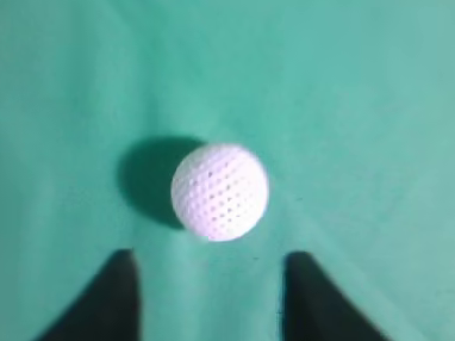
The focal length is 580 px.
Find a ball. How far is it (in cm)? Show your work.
Location: (220, 191)
Edge pixels: (170, 192), (268, 192)
Apparent size = 268 − 170 = 98 px
True size ≈ 4.3 cm
Depth = focal length × true size / apparent size = 580 × 4.3 / 98 = 25.4 cm
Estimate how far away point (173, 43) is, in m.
0.289
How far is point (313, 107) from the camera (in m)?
0.286
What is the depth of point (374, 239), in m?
0.283
